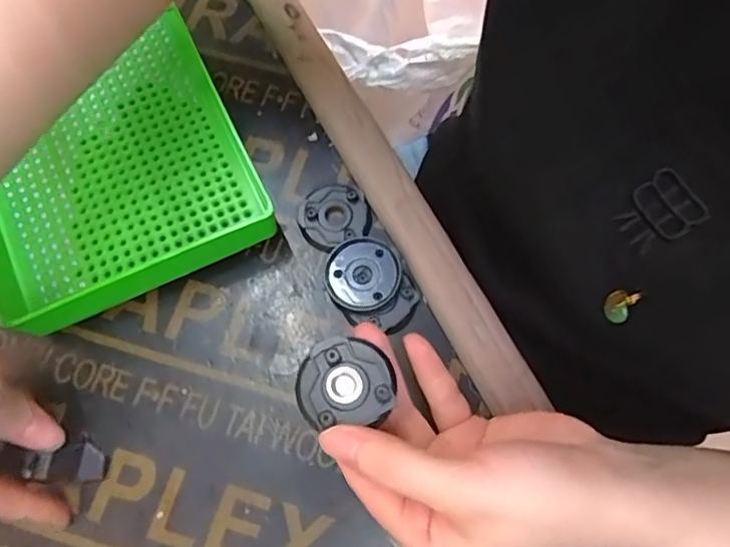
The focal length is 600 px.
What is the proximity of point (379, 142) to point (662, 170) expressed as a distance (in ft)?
0.541

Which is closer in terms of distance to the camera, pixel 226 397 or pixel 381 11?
pixel 226 397

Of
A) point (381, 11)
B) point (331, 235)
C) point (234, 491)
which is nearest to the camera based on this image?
point (234, 491)

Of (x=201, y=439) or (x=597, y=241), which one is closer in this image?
(x=597, y=241)

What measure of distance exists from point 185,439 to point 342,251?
13.1cm

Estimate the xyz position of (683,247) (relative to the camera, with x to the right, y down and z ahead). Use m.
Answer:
(0.133, -0.011, 0.250)

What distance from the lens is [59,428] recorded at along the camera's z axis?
291mm

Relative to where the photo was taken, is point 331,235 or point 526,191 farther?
point 331,235

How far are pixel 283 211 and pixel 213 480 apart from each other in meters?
0.153

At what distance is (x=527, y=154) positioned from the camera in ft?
0.927

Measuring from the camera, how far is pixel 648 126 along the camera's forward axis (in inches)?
9.71

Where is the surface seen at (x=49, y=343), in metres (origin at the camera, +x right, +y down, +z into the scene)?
(-0.172, 0.038, 0.325)

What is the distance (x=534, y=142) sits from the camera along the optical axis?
0.907 feet

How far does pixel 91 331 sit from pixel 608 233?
0.272 m

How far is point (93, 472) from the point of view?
1.006ft

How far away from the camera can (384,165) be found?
0.354 metres

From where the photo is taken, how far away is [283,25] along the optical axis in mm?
390

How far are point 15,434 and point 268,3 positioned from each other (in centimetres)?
29.8

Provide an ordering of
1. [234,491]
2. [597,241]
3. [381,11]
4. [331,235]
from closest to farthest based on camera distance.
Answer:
[597,241] → [234,491] → [331,235] → [381,11]

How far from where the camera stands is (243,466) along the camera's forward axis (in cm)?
30.8

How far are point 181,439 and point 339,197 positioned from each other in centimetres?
15.9

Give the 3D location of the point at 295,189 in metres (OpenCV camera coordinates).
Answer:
(-0.042, -0.050, 0.359)

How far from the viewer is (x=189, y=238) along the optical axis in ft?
1.110
